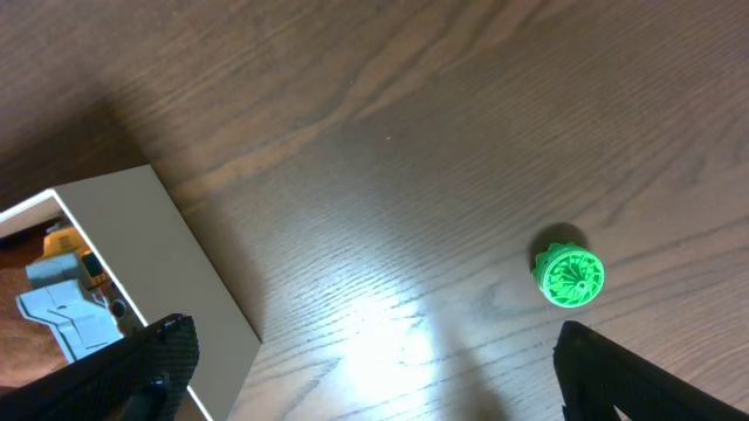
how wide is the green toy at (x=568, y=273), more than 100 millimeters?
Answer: no
